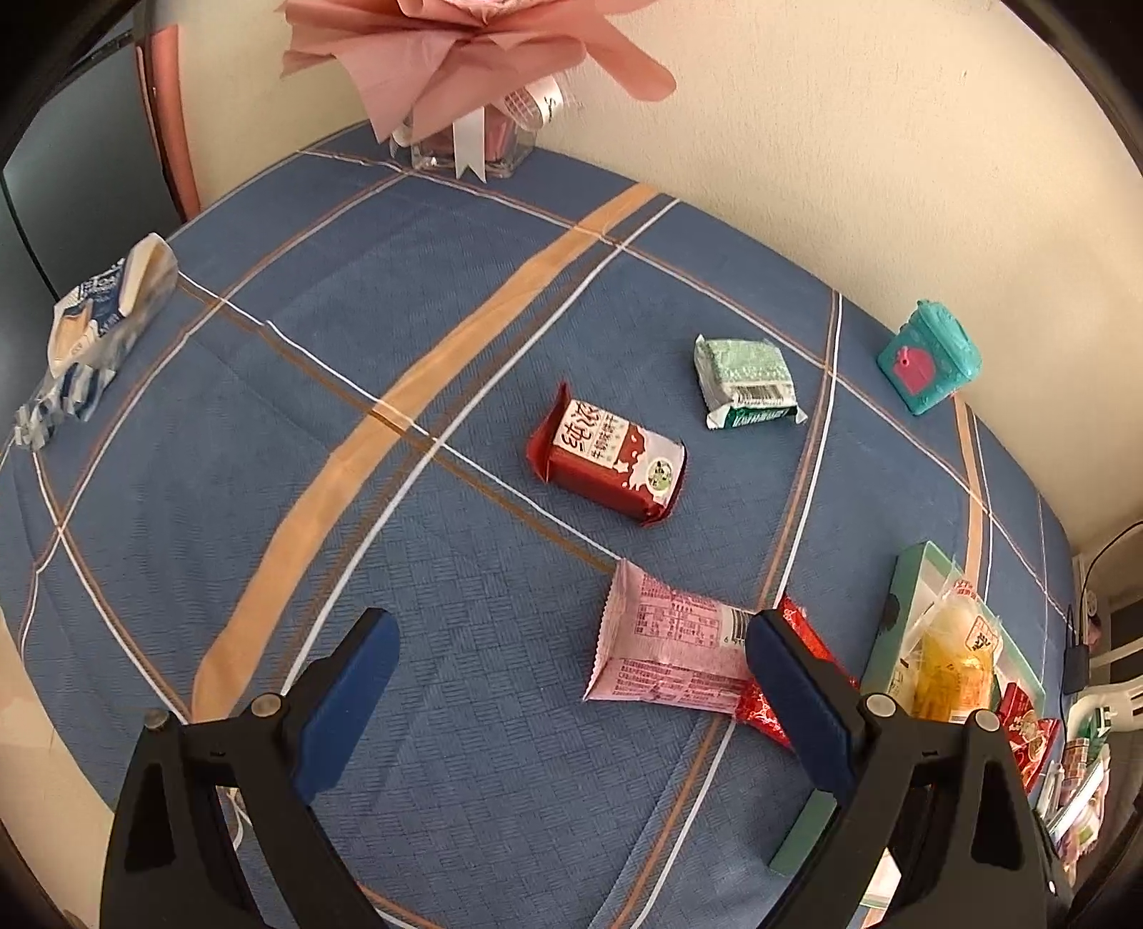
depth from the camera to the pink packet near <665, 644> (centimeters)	17
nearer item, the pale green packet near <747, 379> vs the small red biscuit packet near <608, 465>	small red biscuit packet
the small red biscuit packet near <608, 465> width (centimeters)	4
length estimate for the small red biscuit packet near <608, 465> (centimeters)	7
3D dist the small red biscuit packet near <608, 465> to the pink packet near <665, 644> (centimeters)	9
